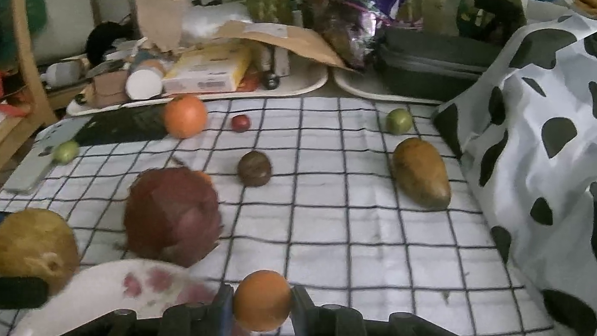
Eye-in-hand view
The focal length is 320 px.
What's the small orange fruit seen at (185, 115)'s width? Roughly is fine.

approx. 50 millimeters

Tell which is farther away: the small red fruit seen at (241, 123) or the brown round fruit seen at (34, 242).

the small red fruit

What distance separates the black grid from the camera? Roughly is fine.

approx. 259 millimeters

